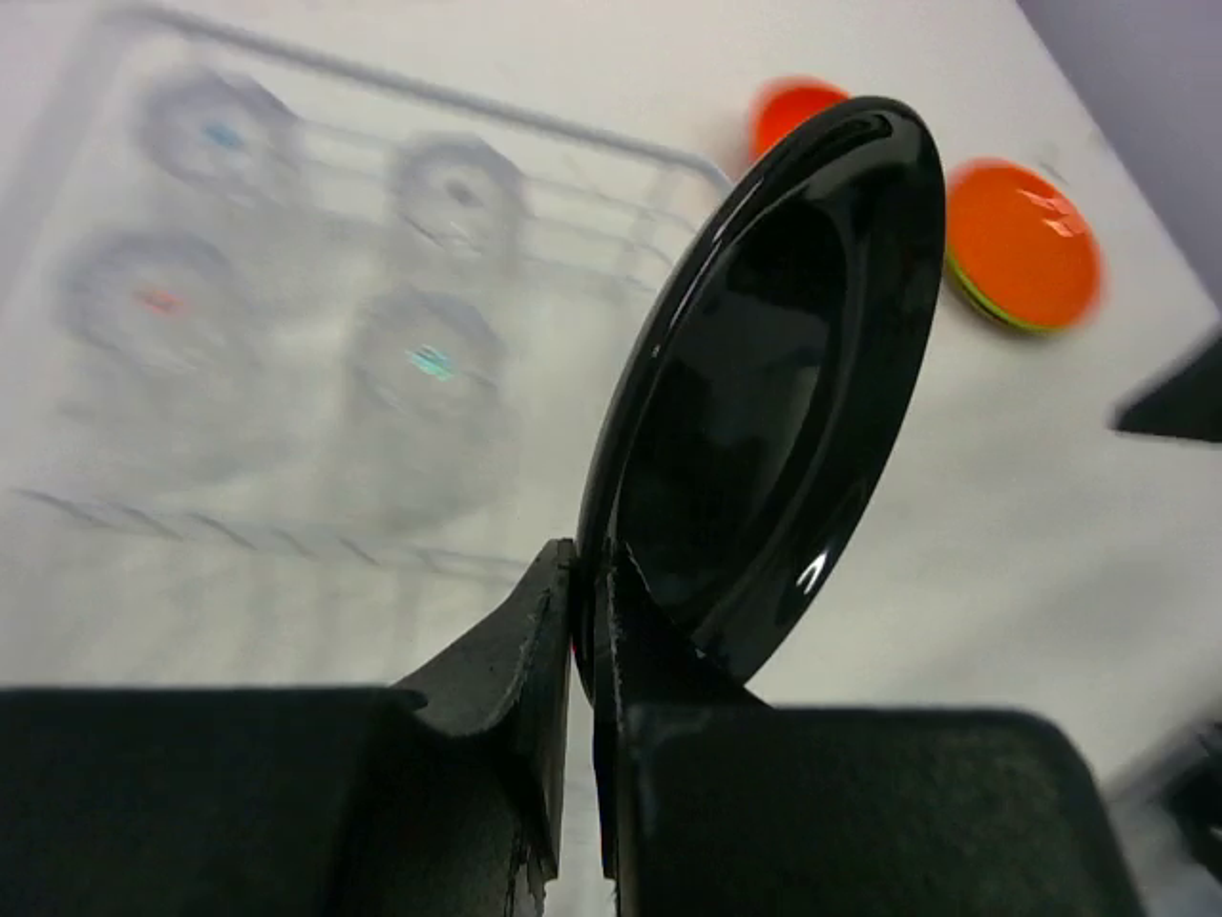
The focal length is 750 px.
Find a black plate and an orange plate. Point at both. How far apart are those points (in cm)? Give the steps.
Black plate: pixel (774, 400), depth ≈ 19.5 cm
Orange plate: pixel (1022, 239), depth ≈ 61.8 cm
Gap across the image ≈ 34.1 cm
Depth gap = 61.8 - 19.5 = 42.3 cm
Total distance = √(gap across the image² + depth gap²) = √(34.1² + 42.3²) = 54.3 cm
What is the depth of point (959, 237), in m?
0.604
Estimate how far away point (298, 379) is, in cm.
40.0
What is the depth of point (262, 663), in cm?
35.0
